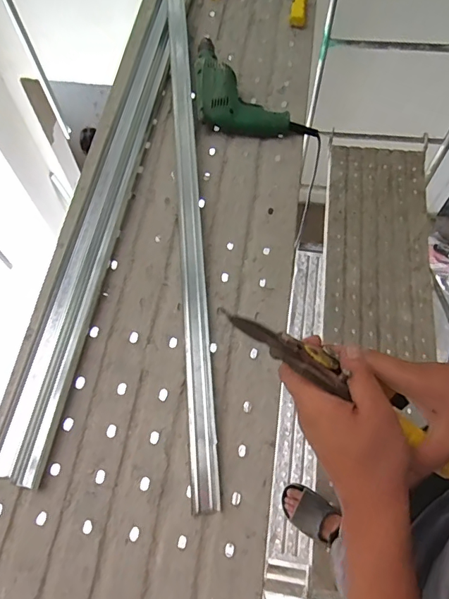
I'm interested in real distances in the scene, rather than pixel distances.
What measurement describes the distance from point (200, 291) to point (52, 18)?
168.0 centimetres

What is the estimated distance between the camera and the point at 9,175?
90.68 inches

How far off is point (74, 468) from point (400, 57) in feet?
5.175

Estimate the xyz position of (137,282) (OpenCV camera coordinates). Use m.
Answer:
(-0.142, -0.027, 0.712)

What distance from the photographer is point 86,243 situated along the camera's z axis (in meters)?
0.729

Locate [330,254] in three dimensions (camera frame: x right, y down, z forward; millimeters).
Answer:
(391, -166, 1619)

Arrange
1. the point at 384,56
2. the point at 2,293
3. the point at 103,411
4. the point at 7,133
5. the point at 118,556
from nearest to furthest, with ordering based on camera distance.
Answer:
the point at 118,556, the point at 103,411, the point at 384,56, the point at 2,293, the point at 7,133

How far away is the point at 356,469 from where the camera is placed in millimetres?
312

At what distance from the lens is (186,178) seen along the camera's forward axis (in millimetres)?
776

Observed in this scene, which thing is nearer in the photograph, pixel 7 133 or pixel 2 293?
pixel 2 293

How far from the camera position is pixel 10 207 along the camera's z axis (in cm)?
237.9

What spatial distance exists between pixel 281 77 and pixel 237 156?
0.229m

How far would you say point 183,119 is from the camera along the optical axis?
2.723 ft

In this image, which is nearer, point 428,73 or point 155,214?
point 155,214

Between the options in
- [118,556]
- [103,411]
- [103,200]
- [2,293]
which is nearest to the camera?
[118,556]

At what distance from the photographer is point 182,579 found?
51.9cm

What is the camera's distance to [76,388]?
2.057ft

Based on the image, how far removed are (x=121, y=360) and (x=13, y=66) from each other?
193.1 centimetres

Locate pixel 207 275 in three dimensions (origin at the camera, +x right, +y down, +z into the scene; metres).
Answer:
(-0.028, -0.039, 0.712)

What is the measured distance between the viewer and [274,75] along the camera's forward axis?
90.3cm

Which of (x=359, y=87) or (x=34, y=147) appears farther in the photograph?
(x=34, y=147)

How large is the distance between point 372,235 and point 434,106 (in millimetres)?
521

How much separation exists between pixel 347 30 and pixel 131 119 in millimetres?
1040
